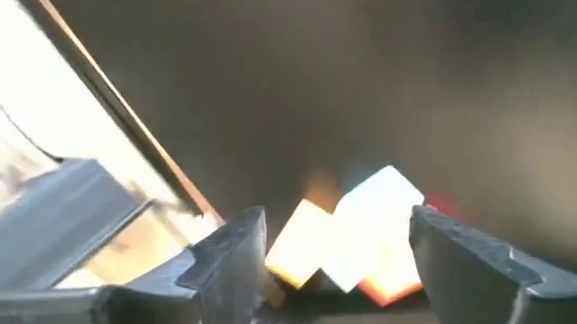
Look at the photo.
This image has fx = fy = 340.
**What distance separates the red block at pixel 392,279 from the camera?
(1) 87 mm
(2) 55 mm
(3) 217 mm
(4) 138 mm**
3

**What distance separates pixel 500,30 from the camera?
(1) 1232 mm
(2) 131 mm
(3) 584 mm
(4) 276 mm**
2

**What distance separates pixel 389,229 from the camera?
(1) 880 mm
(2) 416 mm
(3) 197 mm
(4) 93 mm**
3

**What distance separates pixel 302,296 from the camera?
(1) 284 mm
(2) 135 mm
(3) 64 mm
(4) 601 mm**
1

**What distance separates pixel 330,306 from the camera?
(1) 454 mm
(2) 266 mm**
2

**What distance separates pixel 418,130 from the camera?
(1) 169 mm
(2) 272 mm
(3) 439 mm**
1

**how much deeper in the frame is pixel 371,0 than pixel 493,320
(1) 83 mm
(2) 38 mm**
1

